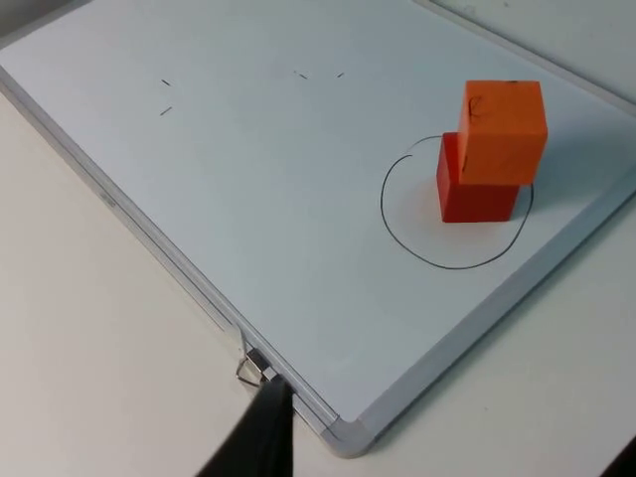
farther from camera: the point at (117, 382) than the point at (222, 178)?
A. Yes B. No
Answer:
B
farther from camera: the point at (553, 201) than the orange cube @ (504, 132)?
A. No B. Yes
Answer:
B
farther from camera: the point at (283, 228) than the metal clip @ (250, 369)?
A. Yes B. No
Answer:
A
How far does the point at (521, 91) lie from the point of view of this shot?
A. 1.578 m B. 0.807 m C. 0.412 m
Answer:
C
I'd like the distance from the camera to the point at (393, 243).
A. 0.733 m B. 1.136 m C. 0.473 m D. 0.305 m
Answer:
C
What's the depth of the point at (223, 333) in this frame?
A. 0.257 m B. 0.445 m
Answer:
B
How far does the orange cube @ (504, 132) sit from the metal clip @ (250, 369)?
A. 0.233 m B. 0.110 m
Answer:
A
